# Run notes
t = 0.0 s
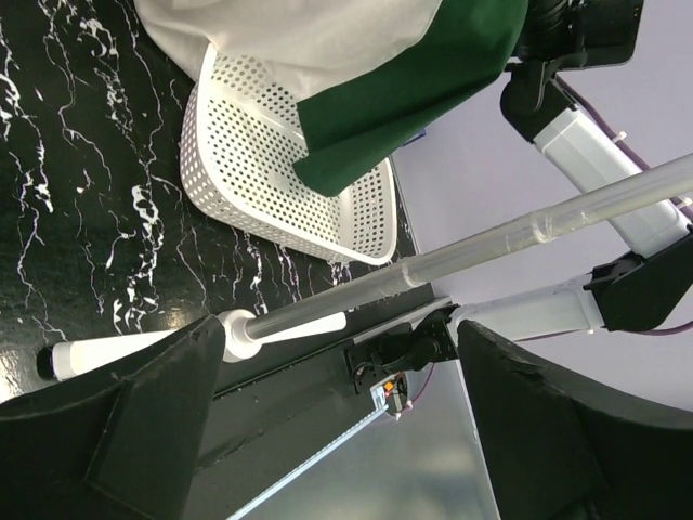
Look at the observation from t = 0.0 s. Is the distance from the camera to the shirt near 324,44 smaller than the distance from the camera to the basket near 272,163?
yes

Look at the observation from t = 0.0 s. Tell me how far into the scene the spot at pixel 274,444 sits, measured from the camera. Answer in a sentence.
The picture puts the spot at pixel 274,444 at a depth of 19.8 inches.

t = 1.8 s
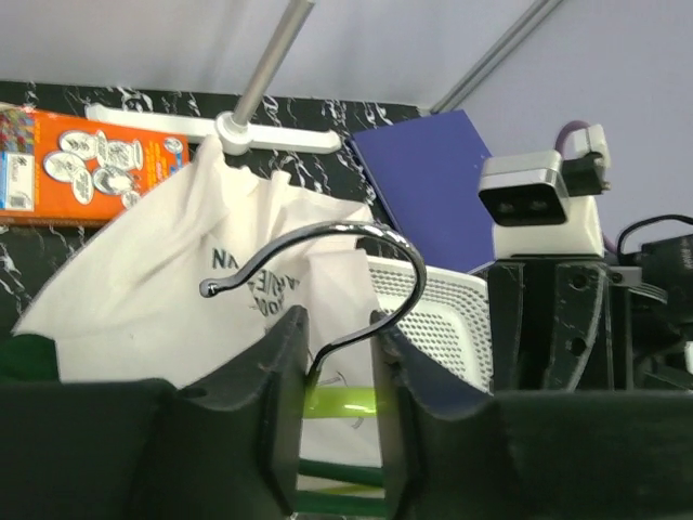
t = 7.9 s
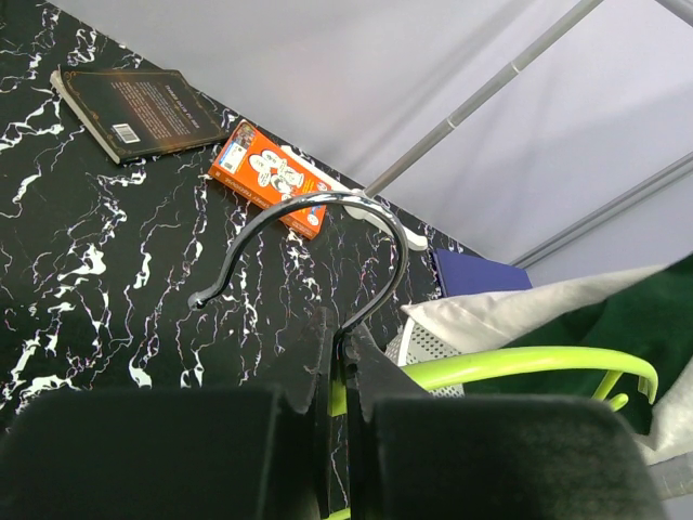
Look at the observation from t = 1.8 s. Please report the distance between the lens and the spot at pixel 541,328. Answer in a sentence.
The camera is separated from the spot at pixel 541,328 by 8.8 inches.

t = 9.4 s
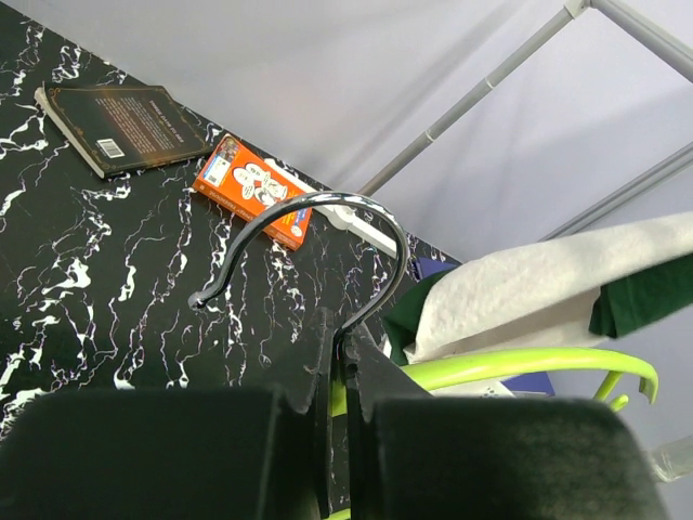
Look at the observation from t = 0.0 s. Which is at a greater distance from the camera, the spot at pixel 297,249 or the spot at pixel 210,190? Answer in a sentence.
Given the spot at pixel 297,249 and the spot at pixel 210,190, the farther one from the lens is the spot at pixel 297,249.

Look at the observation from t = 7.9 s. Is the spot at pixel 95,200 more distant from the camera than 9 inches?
yes

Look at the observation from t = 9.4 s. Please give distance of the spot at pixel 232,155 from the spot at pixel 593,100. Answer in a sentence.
Measured in 3D, the distance from the spot at pixel 232,155 to the spot at pixel 593,100 is 27.1 inches.

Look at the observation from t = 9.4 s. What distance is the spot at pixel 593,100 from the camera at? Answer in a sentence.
The z-distance from the camera to the spot at pixel 593,100 is 31.6 inches.

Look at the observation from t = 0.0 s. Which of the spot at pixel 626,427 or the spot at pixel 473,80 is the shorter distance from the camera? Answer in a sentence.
Of the spot at pixel 626,427 and the spot at pixel 473,80, the one in front from the camera's view is the spot at pixel 626,427.

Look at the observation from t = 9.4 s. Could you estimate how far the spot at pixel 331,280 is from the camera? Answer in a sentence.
The distance between the camera and the spot at pixel 331,280 comes out to 29.9 inches.

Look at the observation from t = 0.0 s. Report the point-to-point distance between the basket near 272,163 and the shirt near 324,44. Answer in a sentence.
distance from the basket near 272,163 to the shirt near 324,44 is roughly 8.3 inches

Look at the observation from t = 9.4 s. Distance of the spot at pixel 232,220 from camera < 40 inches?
yes

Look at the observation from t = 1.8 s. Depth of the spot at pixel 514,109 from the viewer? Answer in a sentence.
Along the camera's viewing axis, the spot at pixel 514,109 is 34.6 inches out.

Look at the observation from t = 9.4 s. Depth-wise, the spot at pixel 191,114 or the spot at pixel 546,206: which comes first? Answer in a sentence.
Weighing the spot at pixel 191,114 against the spot at pixel 546,206 for camera distance, the nearer is the spot at pixel 191,114.

